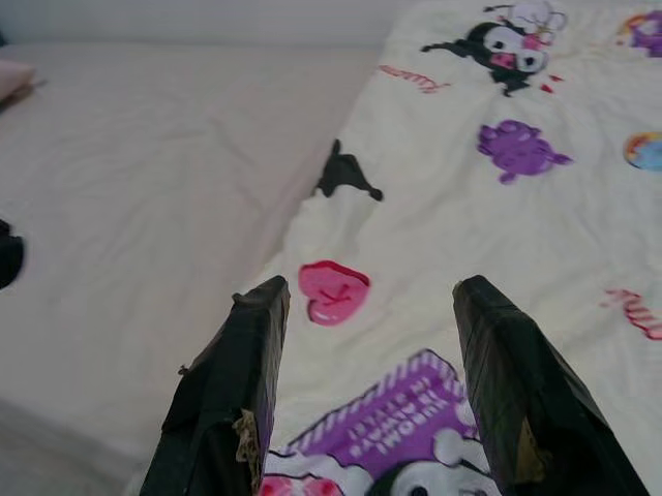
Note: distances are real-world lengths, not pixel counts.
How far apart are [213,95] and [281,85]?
14.2cm

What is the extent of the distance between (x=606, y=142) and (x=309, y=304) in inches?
16.60

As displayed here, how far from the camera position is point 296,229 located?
18.01 inches

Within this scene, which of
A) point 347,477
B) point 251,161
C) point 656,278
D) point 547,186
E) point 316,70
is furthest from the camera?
point 316,70

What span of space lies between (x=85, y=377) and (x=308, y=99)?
0.576m

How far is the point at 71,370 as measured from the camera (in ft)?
1.504

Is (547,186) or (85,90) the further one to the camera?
(85,90)

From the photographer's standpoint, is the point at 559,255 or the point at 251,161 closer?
the point at 559,255

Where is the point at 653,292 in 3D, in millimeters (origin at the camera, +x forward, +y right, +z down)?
(364, 284, 43)

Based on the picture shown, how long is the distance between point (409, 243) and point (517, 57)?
18.45 inches

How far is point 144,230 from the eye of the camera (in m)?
0.593

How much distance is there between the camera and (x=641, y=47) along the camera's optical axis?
2.135ft

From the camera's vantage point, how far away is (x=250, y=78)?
872 mm

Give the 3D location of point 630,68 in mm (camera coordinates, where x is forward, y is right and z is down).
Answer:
(630, 456, -265)

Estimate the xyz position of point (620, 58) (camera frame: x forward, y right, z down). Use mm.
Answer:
(651, 455, -290)

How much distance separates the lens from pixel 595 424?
62 millimetres

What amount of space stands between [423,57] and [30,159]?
76.0cm

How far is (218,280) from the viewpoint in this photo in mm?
508

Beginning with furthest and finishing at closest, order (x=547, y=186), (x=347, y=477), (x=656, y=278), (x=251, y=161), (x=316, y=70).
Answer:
1. (x=316, y=70)
2. (x=251, y=161)
3. (x=547, y=186)
4. (x=656, y=278)
5. (x=347, y=477)

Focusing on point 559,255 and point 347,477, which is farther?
point 559,255

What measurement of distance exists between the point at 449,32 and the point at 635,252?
0.529 metres

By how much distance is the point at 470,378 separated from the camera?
9.5 centimetres

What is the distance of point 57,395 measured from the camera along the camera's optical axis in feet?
1.458
